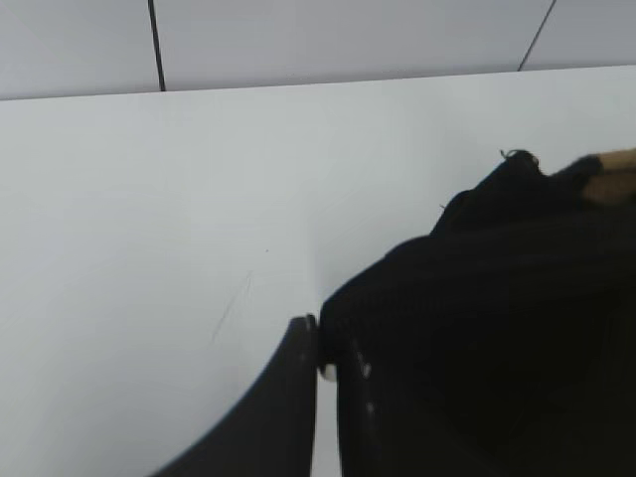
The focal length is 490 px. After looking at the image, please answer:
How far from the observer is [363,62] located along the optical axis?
0.51 meters

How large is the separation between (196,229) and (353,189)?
134mm

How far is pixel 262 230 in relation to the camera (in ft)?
1.22

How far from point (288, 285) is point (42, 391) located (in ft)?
0.52

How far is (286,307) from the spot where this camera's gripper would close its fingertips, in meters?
0.21

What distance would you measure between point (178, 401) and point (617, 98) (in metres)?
0.54

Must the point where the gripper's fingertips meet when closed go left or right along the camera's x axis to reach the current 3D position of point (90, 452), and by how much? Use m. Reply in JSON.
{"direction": "left", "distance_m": 0.123}

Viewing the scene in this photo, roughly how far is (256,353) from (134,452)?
0.275ft

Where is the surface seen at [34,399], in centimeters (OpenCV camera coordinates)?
(-15.9, 9.7, 27.3)

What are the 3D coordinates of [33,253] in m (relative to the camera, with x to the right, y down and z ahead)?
(-0.194, 0.020, 0.333)

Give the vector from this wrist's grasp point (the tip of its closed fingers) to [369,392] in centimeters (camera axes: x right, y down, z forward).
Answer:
(0.6, -0.4, -3.6)

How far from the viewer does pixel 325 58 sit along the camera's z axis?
0.50m

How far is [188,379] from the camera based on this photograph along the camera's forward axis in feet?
0.95

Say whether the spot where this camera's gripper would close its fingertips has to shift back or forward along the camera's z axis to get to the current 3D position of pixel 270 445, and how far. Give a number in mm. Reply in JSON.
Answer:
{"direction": "back", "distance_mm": 52}

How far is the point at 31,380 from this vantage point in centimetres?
28.0

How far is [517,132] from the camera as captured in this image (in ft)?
1.60

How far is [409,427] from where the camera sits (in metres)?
0.07

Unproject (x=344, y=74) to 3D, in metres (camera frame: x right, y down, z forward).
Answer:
(0.025, -0.160, 0.518)

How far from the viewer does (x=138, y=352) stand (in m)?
0.30

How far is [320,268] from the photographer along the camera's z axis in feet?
1.17

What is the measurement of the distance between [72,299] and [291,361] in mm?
270

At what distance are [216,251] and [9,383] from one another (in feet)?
0.47

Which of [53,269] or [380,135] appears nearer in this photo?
[53,269]

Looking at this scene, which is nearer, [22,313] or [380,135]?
[22,313]
